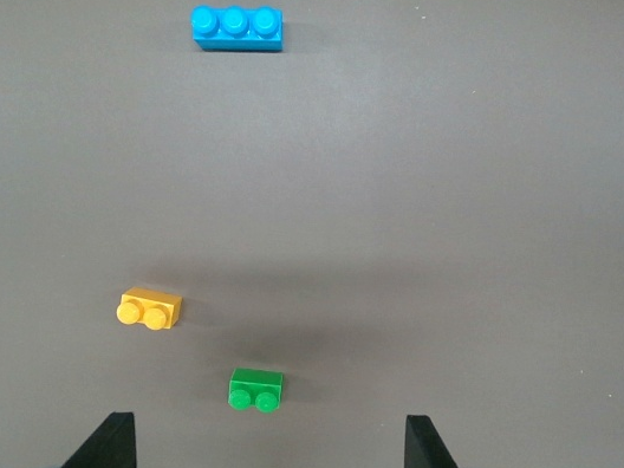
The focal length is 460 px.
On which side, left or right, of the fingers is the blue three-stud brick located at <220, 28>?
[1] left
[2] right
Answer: [1] left
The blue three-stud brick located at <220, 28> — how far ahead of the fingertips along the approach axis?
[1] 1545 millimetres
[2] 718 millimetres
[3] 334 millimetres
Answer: [3] 334 millimetres
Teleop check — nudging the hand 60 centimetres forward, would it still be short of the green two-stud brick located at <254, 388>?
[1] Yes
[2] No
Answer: [2] No
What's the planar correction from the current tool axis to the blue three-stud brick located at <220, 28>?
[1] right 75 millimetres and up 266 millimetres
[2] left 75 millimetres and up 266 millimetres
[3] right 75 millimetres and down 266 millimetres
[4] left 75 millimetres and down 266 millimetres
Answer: [2] left 75 millimetres and up 266 millimetres
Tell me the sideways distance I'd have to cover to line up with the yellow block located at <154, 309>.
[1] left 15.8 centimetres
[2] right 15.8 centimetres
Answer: [1] left 15.8 centimetres
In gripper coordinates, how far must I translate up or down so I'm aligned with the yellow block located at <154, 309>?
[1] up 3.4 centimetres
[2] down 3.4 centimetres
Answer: [2] down 3.4 centimetres
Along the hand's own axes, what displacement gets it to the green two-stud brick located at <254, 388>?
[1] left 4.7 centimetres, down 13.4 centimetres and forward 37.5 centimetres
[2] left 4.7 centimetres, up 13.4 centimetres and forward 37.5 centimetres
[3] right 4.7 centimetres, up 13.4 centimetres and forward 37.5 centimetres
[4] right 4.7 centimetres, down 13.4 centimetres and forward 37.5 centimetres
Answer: [1] left 4.7 centimetres, down 13.4 centimetres and forward 37.5 centimetres
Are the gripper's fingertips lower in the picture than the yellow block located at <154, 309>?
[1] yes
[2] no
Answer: [1] yes
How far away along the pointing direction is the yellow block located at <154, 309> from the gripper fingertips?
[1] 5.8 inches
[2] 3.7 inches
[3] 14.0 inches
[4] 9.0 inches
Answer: [3] 14.0 inches
